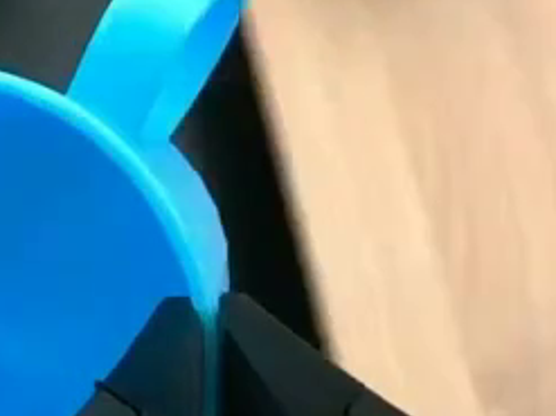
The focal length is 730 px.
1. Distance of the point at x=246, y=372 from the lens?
approximately 81 millimeters
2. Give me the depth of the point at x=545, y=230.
approximately 312 millimeters
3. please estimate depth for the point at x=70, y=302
approximately 147 millimeters
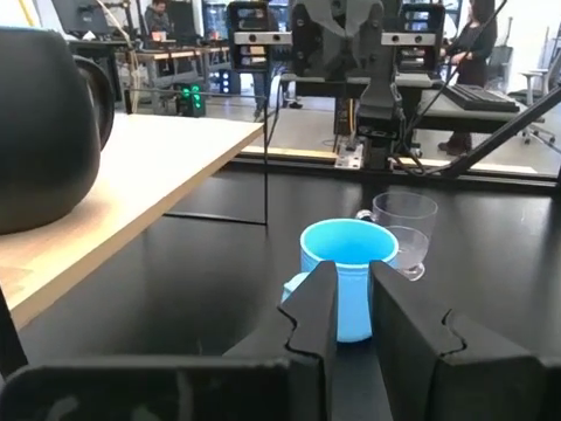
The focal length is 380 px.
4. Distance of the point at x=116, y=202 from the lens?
approximately 273 millimeters
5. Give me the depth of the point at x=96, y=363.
approximately 37 millimeters
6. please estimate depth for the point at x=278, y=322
approximately 70 millimeters
